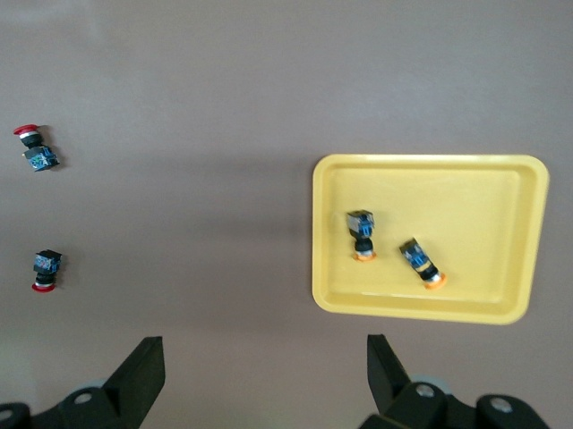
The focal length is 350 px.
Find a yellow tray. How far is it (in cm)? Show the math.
Location: (472, 209)
Endpoints: (313, 237), (538, 240)
Apparent span = sqrt((538 - 313)**2 + (240 - 237)**2) = 225 px
True span ~ 33.3 cm
Depth = focal length * true span / apparent span = 350 * 33.3 / 225 = 51.8 cm
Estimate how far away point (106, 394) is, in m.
0.111
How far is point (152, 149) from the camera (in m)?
0.601
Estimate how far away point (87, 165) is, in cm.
63.0
